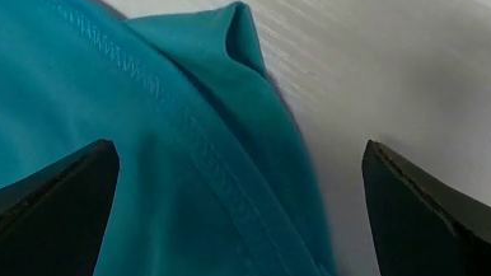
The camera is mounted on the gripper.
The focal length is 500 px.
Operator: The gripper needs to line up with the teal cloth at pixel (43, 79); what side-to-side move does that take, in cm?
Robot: 6.9 centimeters left, more or less.
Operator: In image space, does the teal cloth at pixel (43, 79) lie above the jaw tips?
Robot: Yes.
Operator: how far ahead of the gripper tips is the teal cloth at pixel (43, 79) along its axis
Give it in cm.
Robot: Estimated 3.2 centimeters.
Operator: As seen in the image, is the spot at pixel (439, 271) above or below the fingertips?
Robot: The spot at pixel (439, 271) appears below the fingertips in the image.
